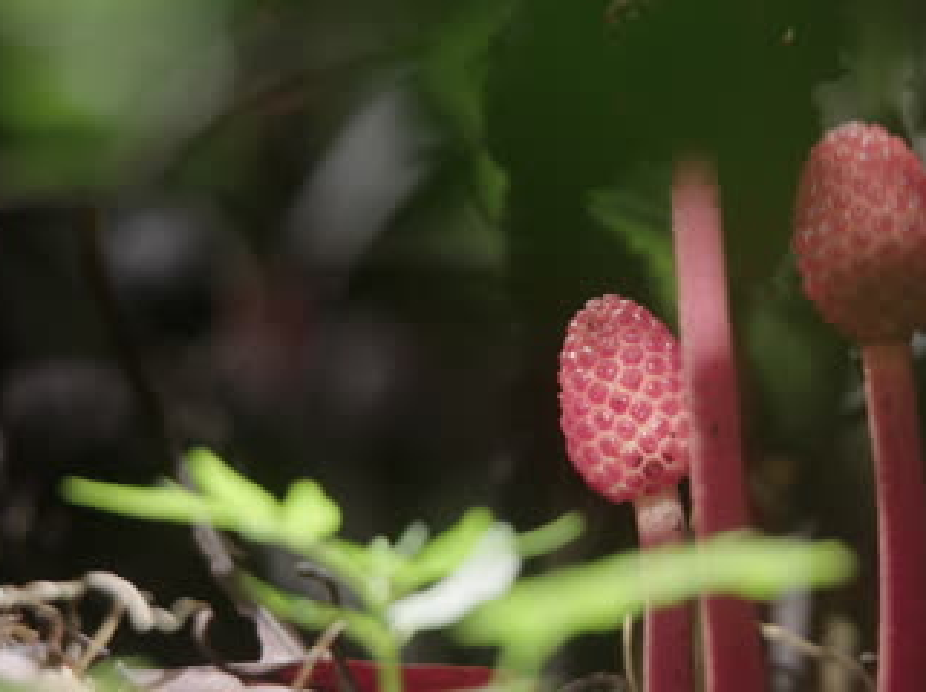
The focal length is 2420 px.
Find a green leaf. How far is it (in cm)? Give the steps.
Pixel: (641, 586)
Endpoints: (460, 630), (843, 546)
Span in pixels = sqrt((843 - 460)^2 + (630 - 546)^2) = 392 px
Real span: about 3.7 cm
Depth = focal length * real span / span in pixels = 2420 * 3.7 / 392 = 22.8 cm
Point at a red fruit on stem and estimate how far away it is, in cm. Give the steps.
Pixel: (872, 234)
Endpoints: (849, 125), (895, 338)
Span in pixels = sqrt((895 - 849)^2 + (338 - 125)^2) = 218 px
Real span: about 2.8 cm
Depth = focal length * real span / span in pixels = 2420 * 2.8 / 218 = 31.1 cm
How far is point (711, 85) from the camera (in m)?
0.332
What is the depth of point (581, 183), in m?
0.377
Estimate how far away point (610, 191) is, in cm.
38.3
